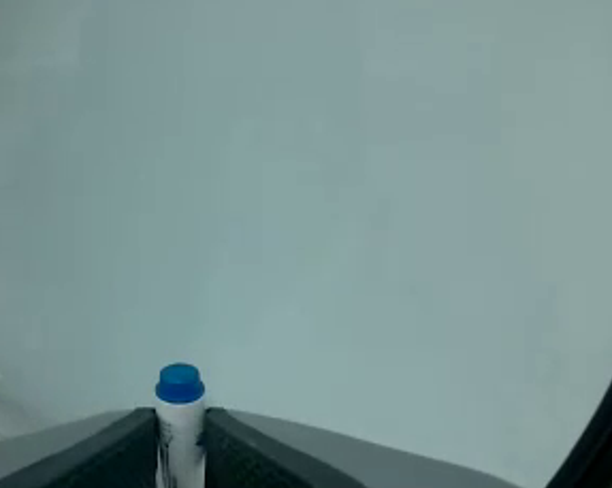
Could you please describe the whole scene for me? A gripper with dark fingers holds a white marker with a blue cap at the bottom of the view. Behind it is a plain, pale blue-grey surface with little else on it. A dark edge also shows in the lower right corner.
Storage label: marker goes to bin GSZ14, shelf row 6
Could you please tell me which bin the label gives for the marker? The label gives bin GSZ14 for the marker.
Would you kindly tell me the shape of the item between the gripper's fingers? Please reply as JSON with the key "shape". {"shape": "cylindrical"}
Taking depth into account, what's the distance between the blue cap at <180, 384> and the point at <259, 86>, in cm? 10.1 centimeters
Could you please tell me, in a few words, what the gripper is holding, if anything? A white marker with a blue cap
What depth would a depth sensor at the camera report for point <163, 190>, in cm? 10.7 centimeters
